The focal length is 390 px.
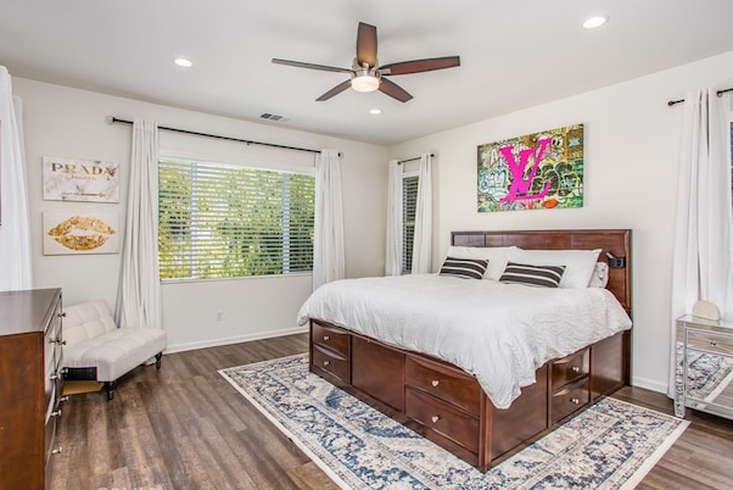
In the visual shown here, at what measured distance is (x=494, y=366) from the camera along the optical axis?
208 centimetres

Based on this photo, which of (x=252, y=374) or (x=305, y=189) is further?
(x=305, y=189)

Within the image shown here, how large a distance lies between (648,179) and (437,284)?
81.7 inches

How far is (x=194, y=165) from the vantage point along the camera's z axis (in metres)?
4.59

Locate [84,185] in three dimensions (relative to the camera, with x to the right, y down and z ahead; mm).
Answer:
(-2823, -591, 3853)

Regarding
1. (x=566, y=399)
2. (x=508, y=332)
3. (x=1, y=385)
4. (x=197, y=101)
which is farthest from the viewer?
(x=197, y=101)

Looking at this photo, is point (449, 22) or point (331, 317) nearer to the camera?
point (449, 22)

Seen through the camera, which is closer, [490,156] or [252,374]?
[252,374]

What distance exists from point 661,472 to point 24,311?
3.59 m

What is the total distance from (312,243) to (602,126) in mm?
3724

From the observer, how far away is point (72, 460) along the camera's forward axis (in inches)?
89.1

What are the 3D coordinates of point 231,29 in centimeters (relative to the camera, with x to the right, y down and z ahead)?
(-93, -149, 267)

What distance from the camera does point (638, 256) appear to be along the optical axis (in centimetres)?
349

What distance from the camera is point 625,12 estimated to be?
243 cm

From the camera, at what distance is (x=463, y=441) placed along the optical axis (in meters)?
2.30

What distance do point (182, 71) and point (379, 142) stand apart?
3.18 m

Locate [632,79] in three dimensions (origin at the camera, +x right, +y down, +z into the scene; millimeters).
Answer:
(2407, -1493, 3500)

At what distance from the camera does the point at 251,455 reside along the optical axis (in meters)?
2.36

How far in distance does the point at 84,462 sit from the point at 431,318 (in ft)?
7.29

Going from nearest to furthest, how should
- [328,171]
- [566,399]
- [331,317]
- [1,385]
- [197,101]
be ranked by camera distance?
[1,385]
[566,399]
[331,317]
[197,101]
[328,171]

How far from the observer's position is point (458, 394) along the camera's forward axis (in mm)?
2325

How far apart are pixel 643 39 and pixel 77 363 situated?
16.1ft

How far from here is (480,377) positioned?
2099 mm
